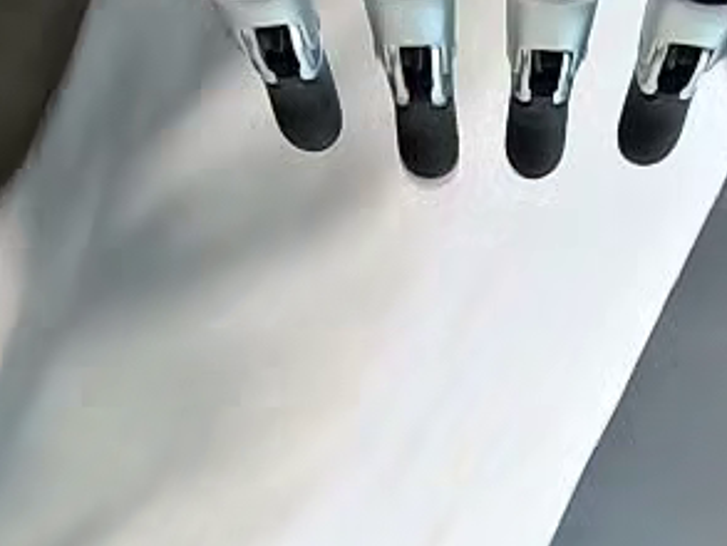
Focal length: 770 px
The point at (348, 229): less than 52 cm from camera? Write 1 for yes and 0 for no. 1
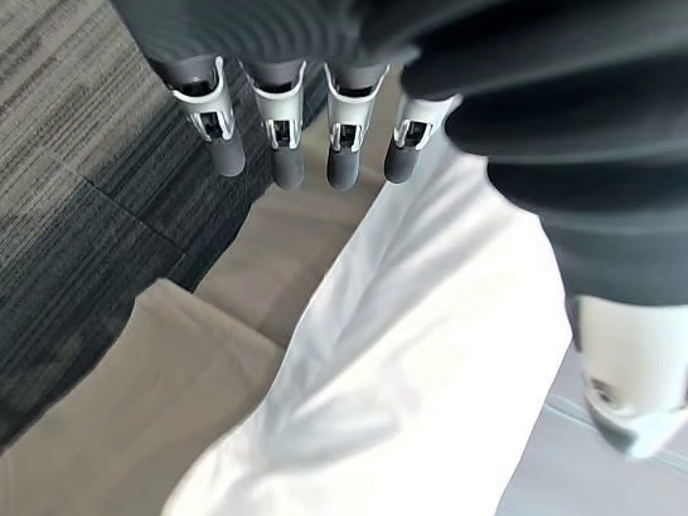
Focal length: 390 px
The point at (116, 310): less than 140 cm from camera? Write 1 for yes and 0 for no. 1
